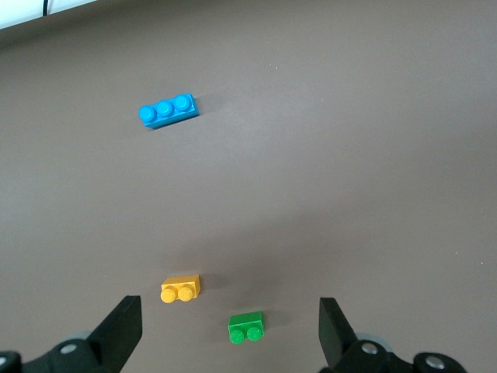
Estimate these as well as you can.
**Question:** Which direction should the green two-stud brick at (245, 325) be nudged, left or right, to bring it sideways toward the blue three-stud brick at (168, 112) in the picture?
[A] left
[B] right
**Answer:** [A]

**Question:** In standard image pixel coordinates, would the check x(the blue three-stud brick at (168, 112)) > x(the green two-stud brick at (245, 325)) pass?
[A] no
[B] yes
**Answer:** [A]

